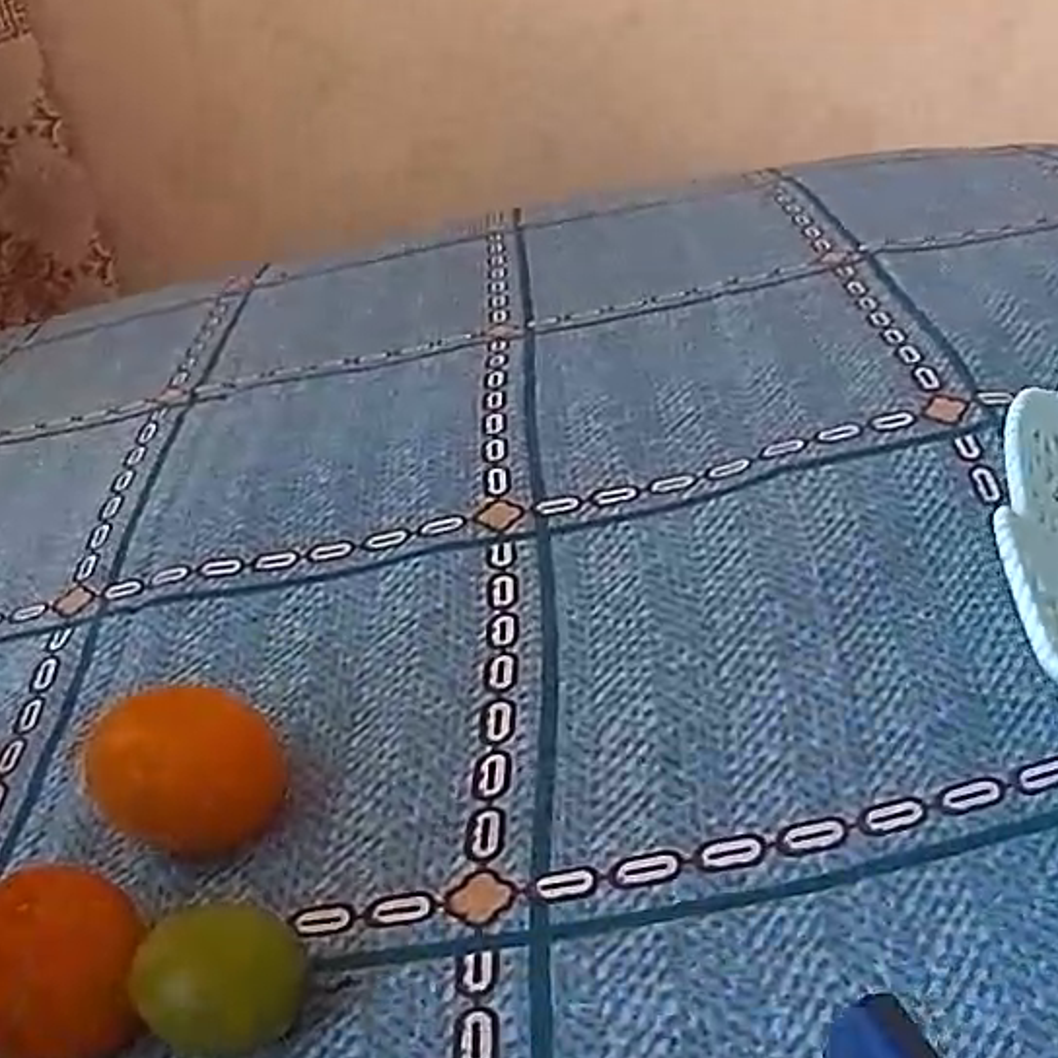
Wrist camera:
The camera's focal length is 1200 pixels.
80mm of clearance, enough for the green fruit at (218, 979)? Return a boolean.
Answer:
True
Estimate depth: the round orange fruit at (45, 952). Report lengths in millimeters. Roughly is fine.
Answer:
204
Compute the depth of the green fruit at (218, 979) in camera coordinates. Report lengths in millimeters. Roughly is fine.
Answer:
200
